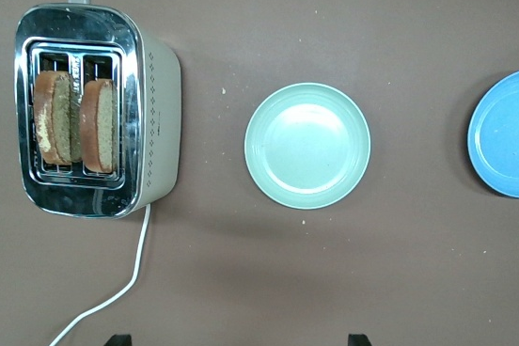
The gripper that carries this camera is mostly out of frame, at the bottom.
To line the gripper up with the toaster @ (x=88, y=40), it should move 189mm to the left and 225mm up.
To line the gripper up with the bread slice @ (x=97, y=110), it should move 169mm to the left and 143mm up.
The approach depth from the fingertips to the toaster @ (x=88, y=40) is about 266mm.
